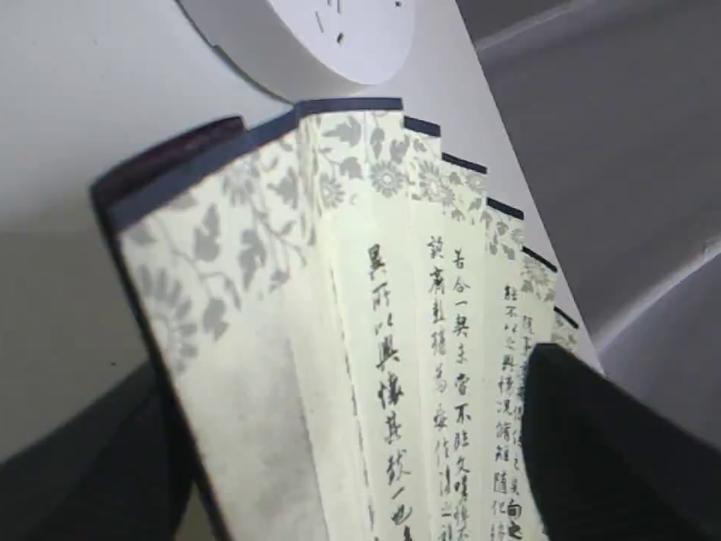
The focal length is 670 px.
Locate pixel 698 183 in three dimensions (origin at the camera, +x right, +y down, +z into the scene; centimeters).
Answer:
(62.8, -16.2, 126.1)

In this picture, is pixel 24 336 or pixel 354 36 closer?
pixel 24 336

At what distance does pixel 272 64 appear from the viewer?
244 mm

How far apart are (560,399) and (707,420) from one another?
5.638 ft

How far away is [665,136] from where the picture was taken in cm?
123.3

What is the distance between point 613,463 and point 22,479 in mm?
69

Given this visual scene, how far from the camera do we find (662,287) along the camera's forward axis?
1.40m

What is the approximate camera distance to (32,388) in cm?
16.6

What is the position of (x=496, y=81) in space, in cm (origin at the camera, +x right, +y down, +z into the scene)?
(25.6, -35.5, 125.7)

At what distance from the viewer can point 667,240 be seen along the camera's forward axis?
1341 millimetres

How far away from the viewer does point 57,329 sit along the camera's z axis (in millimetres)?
173

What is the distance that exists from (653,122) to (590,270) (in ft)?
1.10

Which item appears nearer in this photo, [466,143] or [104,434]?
[104,434]

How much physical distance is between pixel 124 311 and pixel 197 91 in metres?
0.08

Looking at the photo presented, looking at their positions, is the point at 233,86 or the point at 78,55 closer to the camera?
the point at 78,55

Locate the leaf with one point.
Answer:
[252,257]

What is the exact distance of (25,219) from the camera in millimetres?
169

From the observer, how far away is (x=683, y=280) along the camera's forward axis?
138.2 cm
